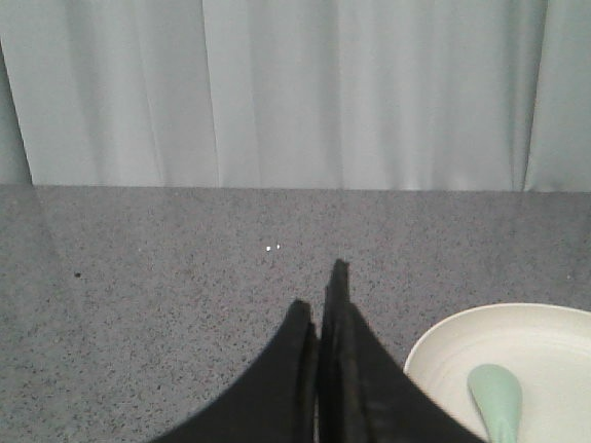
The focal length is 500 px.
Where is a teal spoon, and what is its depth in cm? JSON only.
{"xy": [495, 388], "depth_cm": 36.7}
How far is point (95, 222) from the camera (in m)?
0.659
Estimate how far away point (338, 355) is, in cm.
9.8
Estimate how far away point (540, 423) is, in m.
0.358
